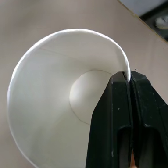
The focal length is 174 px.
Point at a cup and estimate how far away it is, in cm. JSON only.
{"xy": [55, 89], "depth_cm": 13.0}
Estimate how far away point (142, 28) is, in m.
0.33
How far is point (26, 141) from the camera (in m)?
0.09
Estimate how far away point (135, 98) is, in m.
0.07
